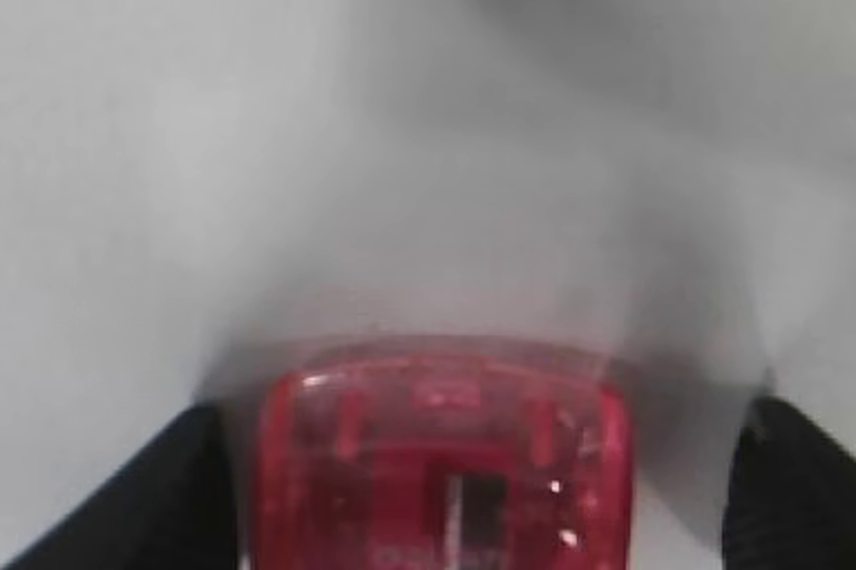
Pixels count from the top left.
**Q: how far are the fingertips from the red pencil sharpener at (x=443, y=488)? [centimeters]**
1.9 centimeters

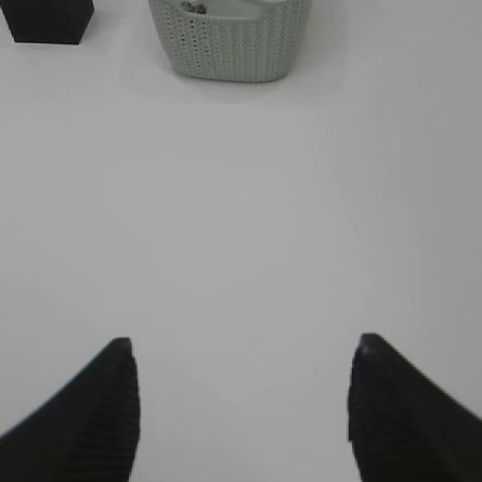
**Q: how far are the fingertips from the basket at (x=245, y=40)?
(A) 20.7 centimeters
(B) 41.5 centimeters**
(B) 41.5 centimeters

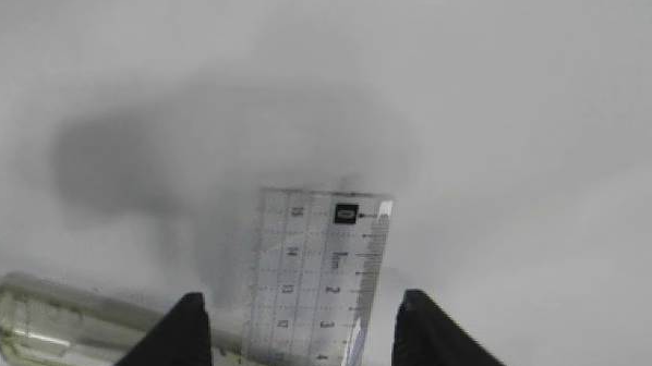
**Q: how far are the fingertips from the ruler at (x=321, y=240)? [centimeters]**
1.6 centimeters

